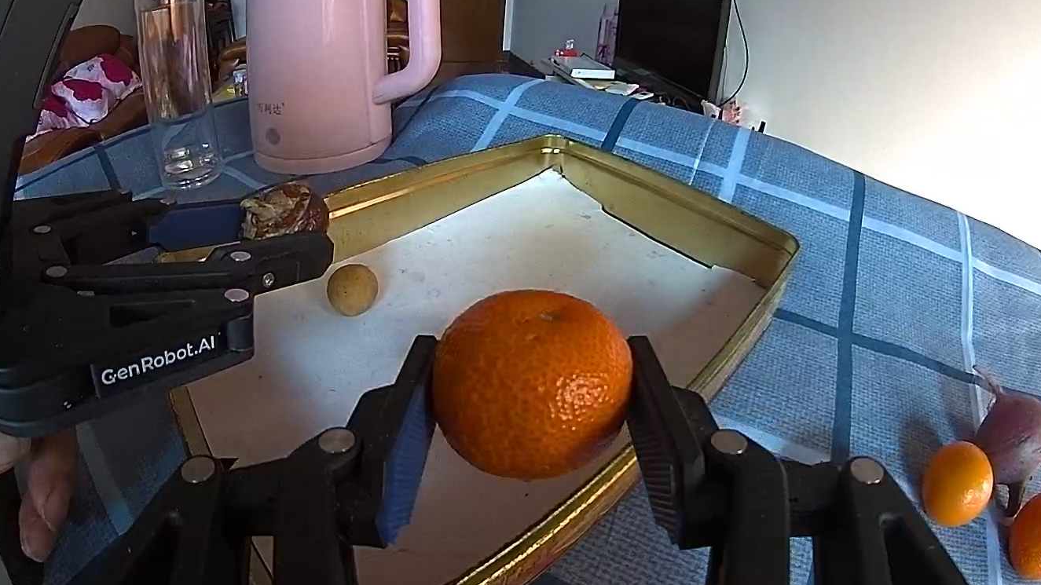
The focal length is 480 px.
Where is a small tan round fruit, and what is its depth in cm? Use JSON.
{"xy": [351, 287], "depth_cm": 22.1}
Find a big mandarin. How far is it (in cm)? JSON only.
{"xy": [531, 390], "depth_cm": 9.1}
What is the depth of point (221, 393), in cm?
16.8
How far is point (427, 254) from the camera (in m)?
0.279
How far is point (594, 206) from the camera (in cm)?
34.2
